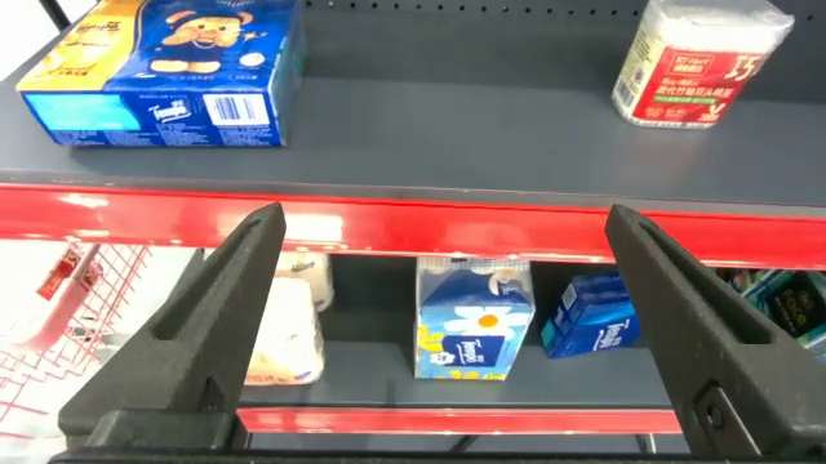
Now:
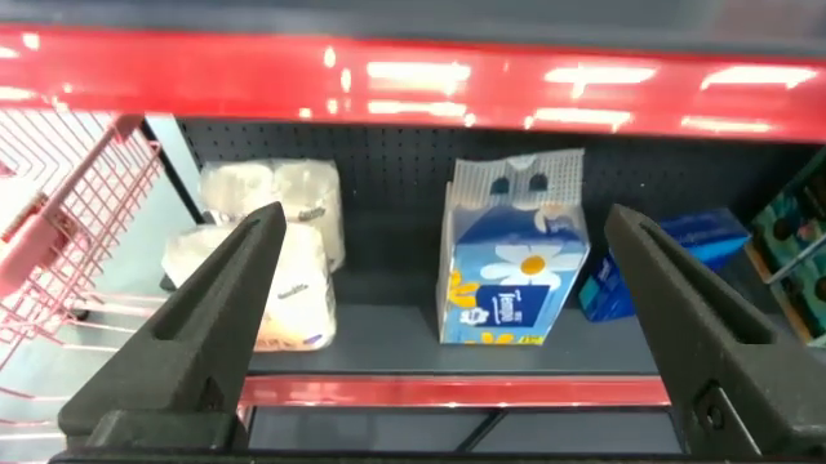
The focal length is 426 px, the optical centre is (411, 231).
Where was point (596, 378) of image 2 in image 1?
[552, 410]
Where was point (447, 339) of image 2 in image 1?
[420, 375]
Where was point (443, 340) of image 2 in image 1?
[417, 376]
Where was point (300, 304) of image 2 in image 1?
[291, 349]
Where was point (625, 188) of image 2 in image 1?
hidden
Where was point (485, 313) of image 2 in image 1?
[452, 356]
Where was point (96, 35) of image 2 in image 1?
[134, 194]
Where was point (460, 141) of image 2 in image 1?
hidden
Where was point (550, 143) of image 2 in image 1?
hidden
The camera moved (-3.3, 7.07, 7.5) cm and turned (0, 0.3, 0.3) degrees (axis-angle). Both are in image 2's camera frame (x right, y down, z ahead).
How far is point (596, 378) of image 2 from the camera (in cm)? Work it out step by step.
Same point in image 1: (552, 410)
Lens distortion: small
Without the rotation = (552, 410) rotated by (0, -0.3, -0.3) degrees = (550, 409)
Shift in x = 550 − 596 = -46 px
Pixels from centre = 550 − 411 = 139 px
Depth = (focal length × move right − pixels from centre × move ahead) ÷ shift = (426 × (-3.3) − 139 × 7.5) ÷ (-46) = (-1405.8 − 1042.5) ÷ (-46) = -2448.3 ÷ (-46) = 53.2 cm
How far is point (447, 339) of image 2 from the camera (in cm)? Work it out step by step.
Same point in image 1: (420, 375)
Lens distortion: small
Without the rotation = (420, 375) rotated by (0, -0.3, -0.3) degrees = (419, 375)
Shift in y = 375 − 339 = 36 px
Pixels from centre = 375 − 231 = 144 px
Depth = (focal length × move down − pixels from centre × move ahead) ÷ shift = (426 × 7.07 − 144 × 7.5) ÷ 36 = (3011.82 − 1080) ÷ 36 = 1931.82 ÷ 36 = 53.7 cm
